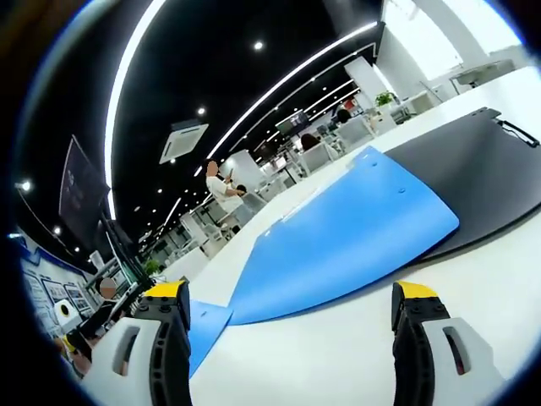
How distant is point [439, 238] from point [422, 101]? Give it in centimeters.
roughly 348.6 cm

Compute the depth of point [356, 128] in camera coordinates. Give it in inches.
roughly 88.4 in

